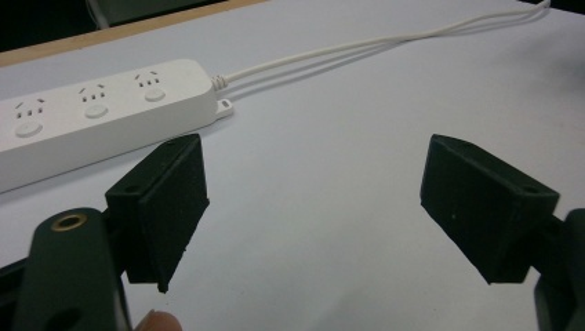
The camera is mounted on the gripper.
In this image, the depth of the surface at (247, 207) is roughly 7.8 in.
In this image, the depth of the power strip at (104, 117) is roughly 8.3 in.
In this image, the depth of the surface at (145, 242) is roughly 2.9 in.
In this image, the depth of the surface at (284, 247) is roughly 7.0 in.
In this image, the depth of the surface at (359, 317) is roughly 5.9 in.
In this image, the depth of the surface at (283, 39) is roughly 15.1 in.
